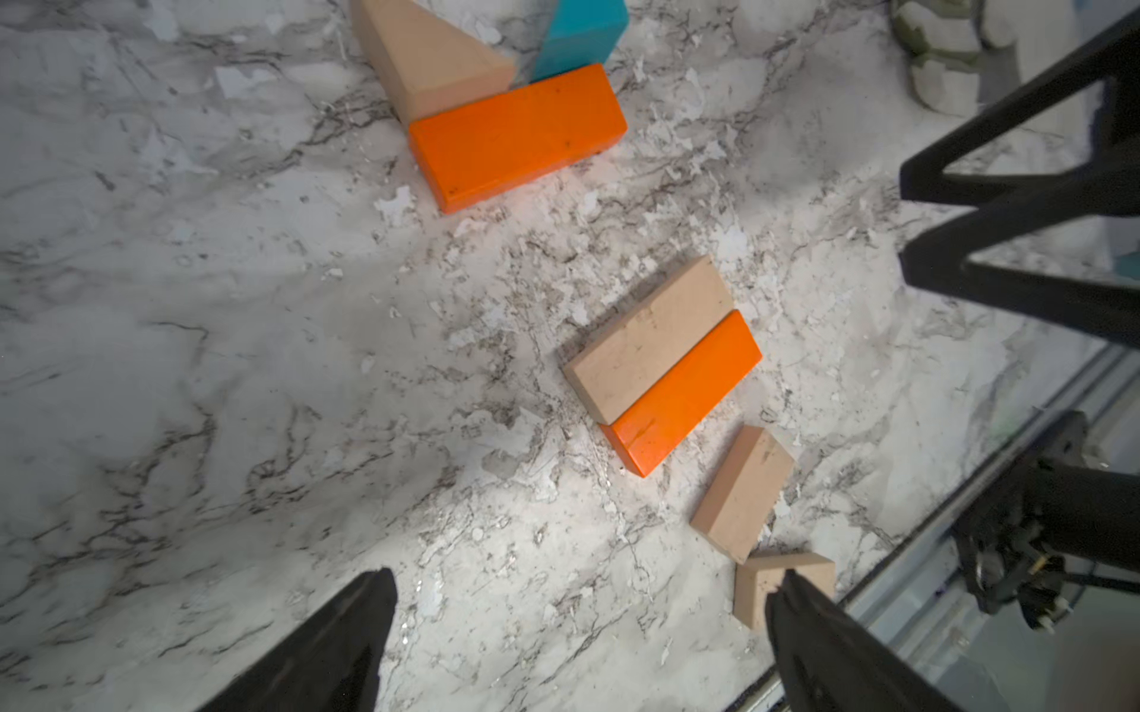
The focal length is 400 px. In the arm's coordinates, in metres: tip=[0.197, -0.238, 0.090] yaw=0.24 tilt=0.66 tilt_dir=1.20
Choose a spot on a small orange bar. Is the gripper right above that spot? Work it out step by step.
Small orange bar: at (484, 146)
Where the gripper would land: (498, 501)
Offset right in the picture: about -0.011 m
Offset up in the picture: about 0.132 m
Picture right, in the arm's axes = (cos(yaw), sin(yaw)) = (cos(0.24), sin(0.24)) = (0.971, 0.238)
Picture up, in the arm's axes = (-sin(yaw), cos(yaw)) = (-0.238, 0.971)
Move = offset right * picture right + offset up * picture up = -0.011 * (0.971, 0.238) + 0.132 * (-0.238, 0.971) = (-0.042, 0.126) m
New position = tip + move = (0.197, -0.238) + (-0.042, 0.126) = (0.155, -0.112) m
Length of the move = sqrt((-0.042)^2 + 0.126^2) = 0.133 m
Lined up (within 0.02 m)? 0.133 >= 0.02, so no
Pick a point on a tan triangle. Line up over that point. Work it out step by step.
Tan triangle: at (437, 70)
Where the gripper would land: (498, 501)
Offset right in the picture: about -0.029 m
Offset up in the picture: about 0.146 m
Picture right, in the arm's axes = (cos(yaw), sin(yaw)) = (cos(0.24), sin(0.24)) = (0.971, 0.238)
Picture up, in the arm's axes = (-sin(yaw), cos(yaw)) = (-0.238, 0.971)
Move = offset right * picture right + offset up * picture up = -0.029 * (0.971, 0.238) + 0.146 * (-0.238, 0.971) = (-0.063, 0.135) m
New position = tip + move = (0.197, -0.238) + (-0.063, 0.135) = (0.134, -0.103) m
Length of the move = sqrt((-0.063)^2 + 0.135^2) = 0.149 m
Lined up already (within 0.02 m)? 0.149 >= 0.02, so no
